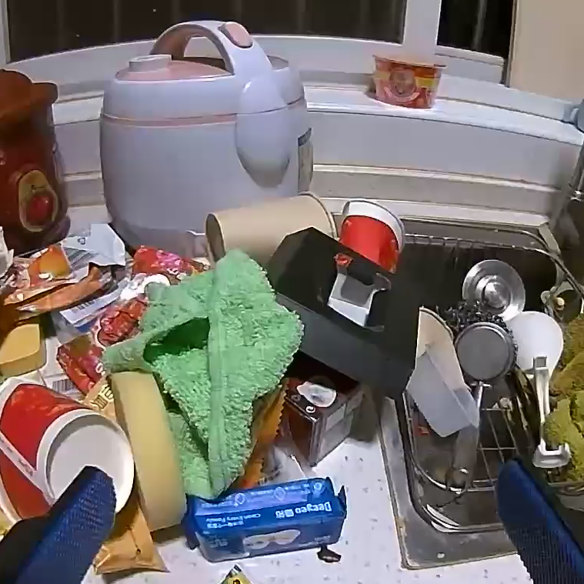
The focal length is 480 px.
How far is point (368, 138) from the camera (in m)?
0.571
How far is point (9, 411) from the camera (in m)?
0.209
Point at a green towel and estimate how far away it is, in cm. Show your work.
Position in the image: (217, 342)
Edges: (170, 403), (300, 319)
Apparent size = sqrt((300 - 170)**2 + (403 - 319)**2) = 155 px
Actual size ~ 7.8 cm
Distance from the camera = focal length * actual size / apparent size = 480 * 7.8 / 155 = 24.2 cm
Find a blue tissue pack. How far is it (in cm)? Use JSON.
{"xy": [268, 519], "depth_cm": 22.7}
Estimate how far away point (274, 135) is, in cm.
36.8
